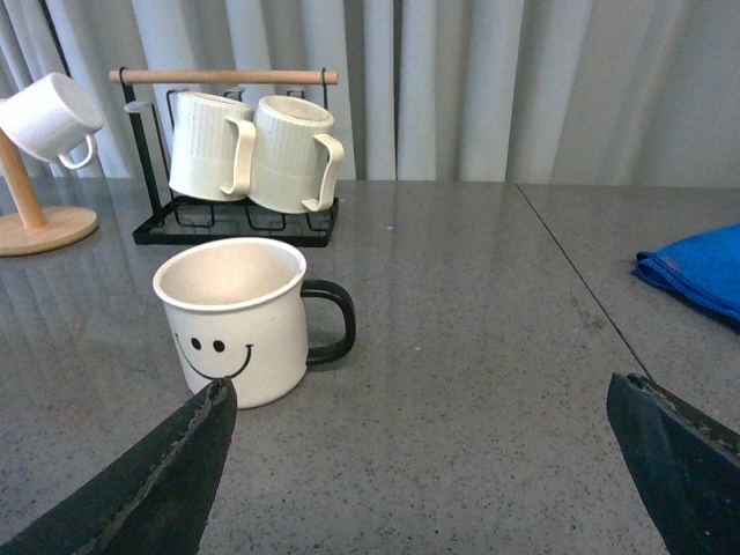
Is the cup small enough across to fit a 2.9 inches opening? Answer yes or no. no
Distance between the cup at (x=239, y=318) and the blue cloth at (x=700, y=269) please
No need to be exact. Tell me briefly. Best guess: 16 inches.
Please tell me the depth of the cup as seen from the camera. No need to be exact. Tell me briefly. That's 10 inches.
